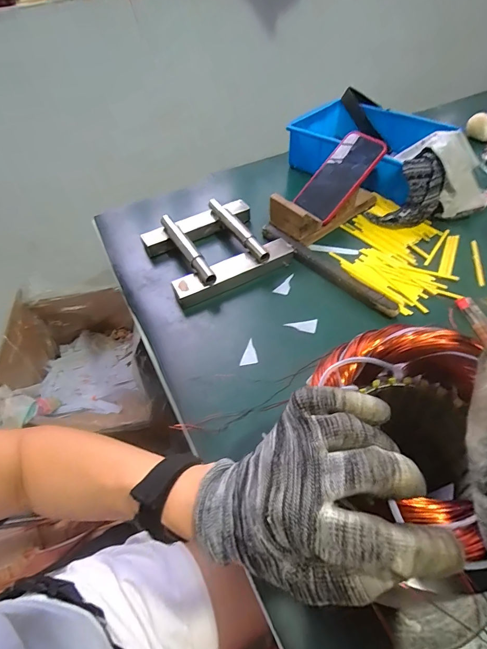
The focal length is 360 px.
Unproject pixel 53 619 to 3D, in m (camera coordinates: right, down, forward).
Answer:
(-0.180, 0.279, 0.347)

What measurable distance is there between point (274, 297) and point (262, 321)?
51 mm

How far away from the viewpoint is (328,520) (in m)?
0.16

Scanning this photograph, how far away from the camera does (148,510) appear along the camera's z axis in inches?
9.59

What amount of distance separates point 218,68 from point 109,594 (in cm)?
137.9

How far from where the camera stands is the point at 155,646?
0.41m

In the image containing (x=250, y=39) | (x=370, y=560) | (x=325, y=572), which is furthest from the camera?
(x=250, y=39)

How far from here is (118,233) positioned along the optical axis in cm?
63.9

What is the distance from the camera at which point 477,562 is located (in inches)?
6.65

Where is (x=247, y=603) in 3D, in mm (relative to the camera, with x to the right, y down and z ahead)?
(5, 376, 496)

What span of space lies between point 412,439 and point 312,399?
148 millimetres

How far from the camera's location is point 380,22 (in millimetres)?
1199

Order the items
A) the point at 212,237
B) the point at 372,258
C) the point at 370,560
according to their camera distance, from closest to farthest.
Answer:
1. the point at 370,560
2. the point at 372,258
3. the point at 212,237

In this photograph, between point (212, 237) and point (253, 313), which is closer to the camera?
point (253, 313)

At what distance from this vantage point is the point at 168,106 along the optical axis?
46.44 inches

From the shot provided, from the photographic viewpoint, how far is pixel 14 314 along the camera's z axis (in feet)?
2.97

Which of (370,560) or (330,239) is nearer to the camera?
(370,560)

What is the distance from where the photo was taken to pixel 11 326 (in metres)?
0.88

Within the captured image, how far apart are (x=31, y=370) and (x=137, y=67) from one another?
89.4 cm

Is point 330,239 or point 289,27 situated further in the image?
point 289,27

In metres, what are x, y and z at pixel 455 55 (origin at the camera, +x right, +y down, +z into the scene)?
(0.821, -1.047, 1.351)

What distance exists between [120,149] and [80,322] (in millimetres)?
700

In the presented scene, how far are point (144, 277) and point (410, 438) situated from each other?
1.425ft
